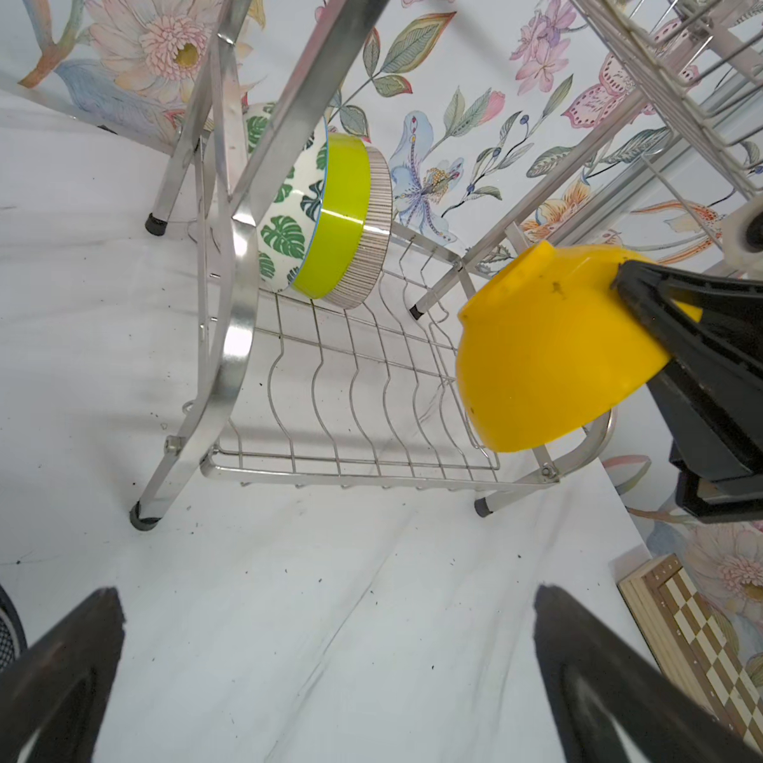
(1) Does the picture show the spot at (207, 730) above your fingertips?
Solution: No.
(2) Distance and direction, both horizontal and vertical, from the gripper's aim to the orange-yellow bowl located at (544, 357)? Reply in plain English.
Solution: Aiming the tool tip at the orange-yellow bowl located at (544, 357) without moving forward requires 9.4 cm to the right and 1.1 cm up.
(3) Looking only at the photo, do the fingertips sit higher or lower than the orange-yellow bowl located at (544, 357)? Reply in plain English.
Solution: In the photo, the fingertips appear lower than the orange-yellow bowl located at (544, 357).
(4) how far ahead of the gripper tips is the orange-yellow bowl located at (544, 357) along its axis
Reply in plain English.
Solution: Along where the gripper points, the separation between its tips and the orange-yellow bowl located at (544, 357) is 10.3 cm.
